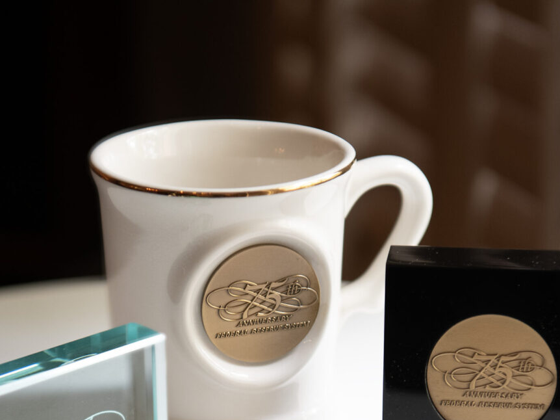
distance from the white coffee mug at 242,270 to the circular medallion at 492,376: 0.088 meters
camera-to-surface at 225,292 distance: 0.541 meters
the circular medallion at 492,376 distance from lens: 0.530 meters
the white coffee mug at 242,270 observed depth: 0.539 meters
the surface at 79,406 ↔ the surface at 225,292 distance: 0.080 meters
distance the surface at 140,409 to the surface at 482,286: 0.117 meters
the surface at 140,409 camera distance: 0.498 meters
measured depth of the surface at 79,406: 0.483 meters
